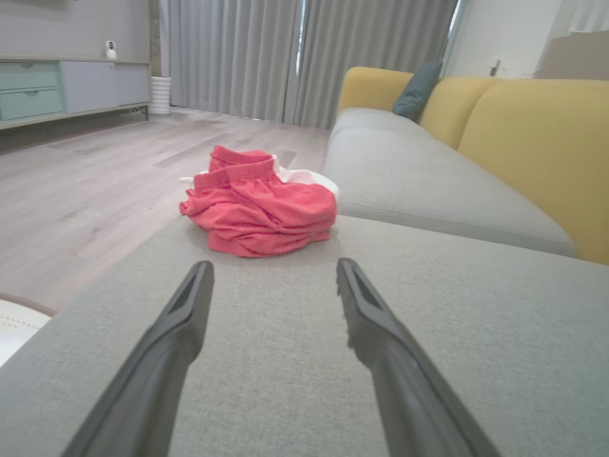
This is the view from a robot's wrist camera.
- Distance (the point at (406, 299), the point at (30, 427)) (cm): 32.9
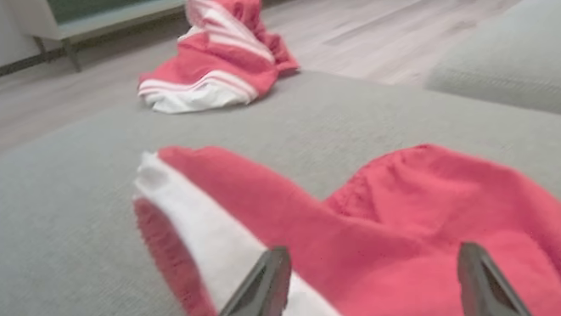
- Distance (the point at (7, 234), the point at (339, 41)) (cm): 180.4
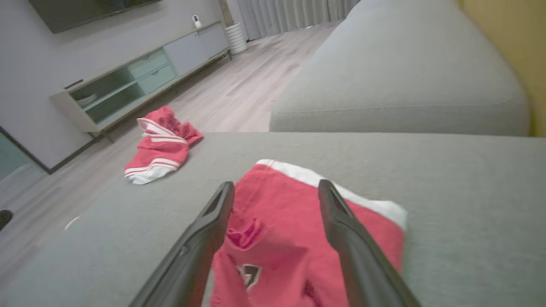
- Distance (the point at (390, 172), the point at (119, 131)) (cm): 241.1
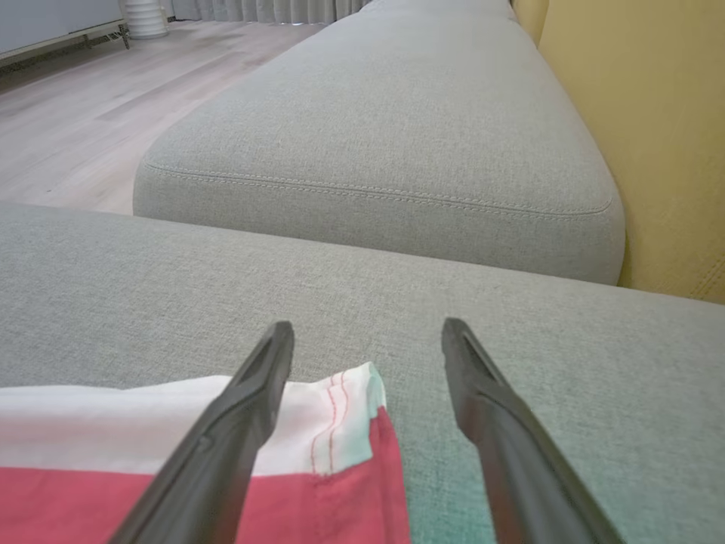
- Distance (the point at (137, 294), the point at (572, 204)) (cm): 37.1
